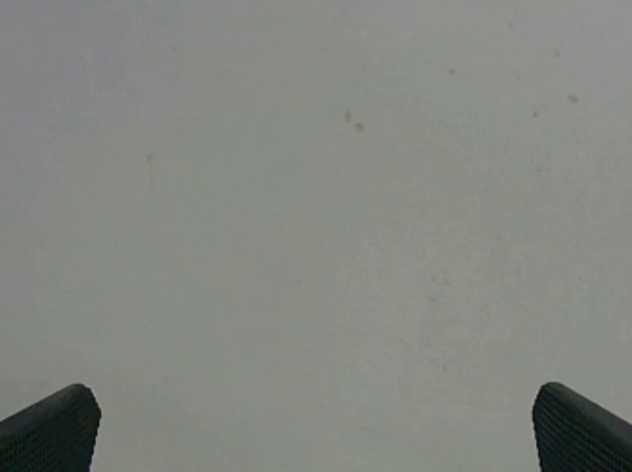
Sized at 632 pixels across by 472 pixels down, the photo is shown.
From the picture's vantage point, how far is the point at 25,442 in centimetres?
11.9

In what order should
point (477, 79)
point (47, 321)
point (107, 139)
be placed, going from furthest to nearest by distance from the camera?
point (477, 79) → point (107, 139) → point (47, 321)

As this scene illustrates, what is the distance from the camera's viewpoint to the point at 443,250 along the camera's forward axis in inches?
18.65

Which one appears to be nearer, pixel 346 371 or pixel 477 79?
pixel 346 371

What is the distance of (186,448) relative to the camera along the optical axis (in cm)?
37.8

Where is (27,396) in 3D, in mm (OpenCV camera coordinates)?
(-150, 84, 379)

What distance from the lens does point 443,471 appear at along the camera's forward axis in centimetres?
39.4

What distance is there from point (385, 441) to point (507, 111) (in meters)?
0.277

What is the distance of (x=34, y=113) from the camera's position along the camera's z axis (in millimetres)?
475

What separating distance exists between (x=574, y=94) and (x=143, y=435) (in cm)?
41.1

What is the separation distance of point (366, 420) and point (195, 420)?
0.094 m

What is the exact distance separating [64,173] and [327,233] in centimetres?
16.4

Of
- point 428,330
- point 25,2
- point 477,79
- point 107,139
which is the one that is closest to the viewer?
point 428,330

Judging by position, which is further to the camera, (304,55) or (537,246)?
(304,55)

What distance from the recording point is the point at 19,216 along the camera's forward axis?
43.4 centimetres

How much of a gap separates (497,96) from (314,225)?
19.1 centimetres

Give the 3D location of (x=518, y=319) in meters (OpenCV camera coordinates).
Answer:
(0.128, 0.053, 0.455)

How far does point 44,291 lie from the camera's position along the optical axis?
0.412 m

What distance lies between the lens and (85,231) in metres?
0.436

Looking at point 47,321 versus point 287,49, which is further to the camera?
point 287,49

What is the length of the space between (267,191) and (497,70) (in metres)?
0.220

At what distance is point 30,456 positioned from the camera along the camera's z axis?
0.395 ft

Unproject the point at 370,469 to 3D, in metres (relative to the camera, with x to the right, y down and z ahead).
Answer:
(0.030, 0.127, 0.387)
